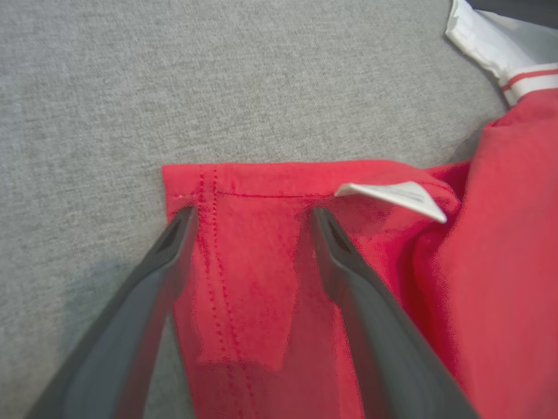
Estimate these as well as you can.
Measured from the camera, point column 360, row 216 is 0.116 metres away.
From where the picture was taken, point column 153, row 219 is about 0.089 metres away.
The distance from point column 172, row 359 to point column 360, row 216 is 0.084 metres.
